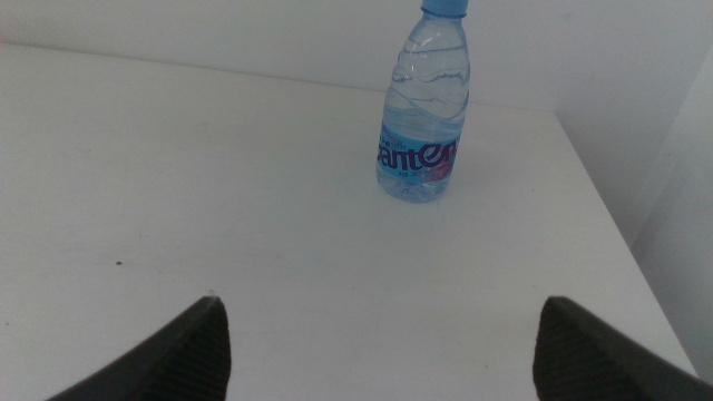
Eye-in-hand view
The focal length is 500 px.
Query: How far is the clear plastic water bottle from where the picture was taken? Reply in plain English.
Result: In this image, the depth of the clear plastic water bottle is roughly 38.5 centimeters.
